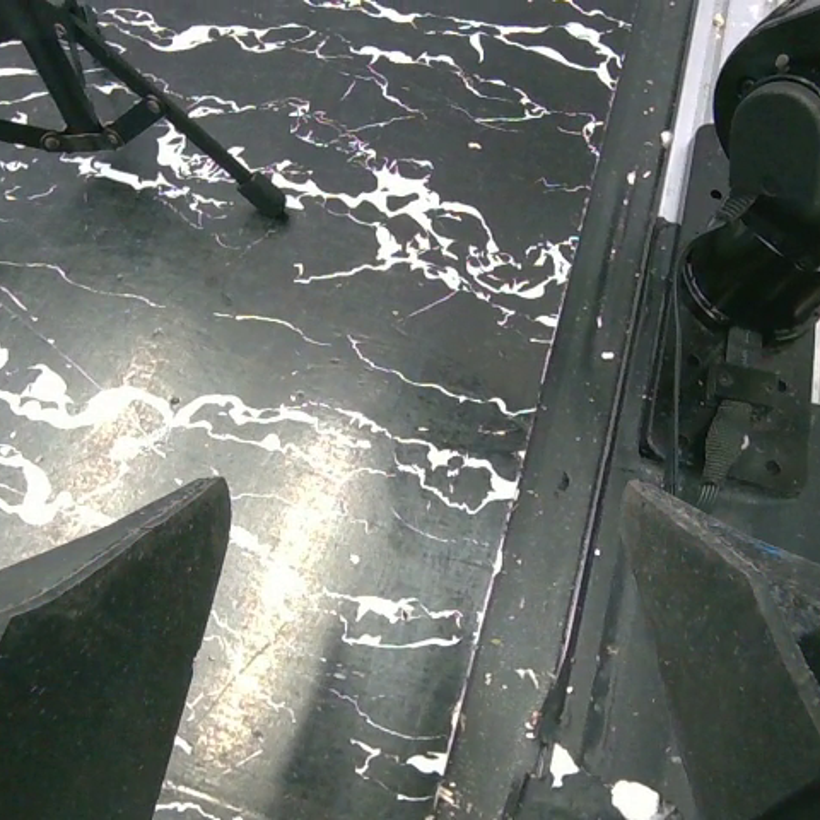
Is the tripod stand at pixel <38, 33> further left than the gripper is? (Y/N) Y.
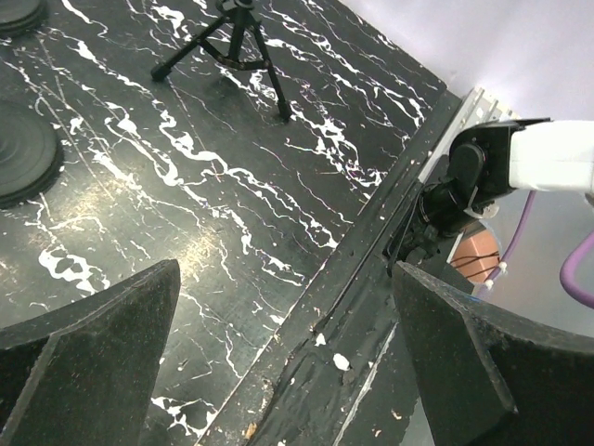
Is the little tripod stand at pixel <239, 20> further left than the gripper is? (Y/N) Y.
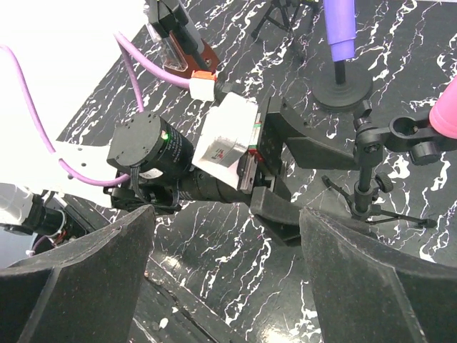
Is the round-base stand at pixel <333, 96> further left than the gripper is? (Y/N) N.
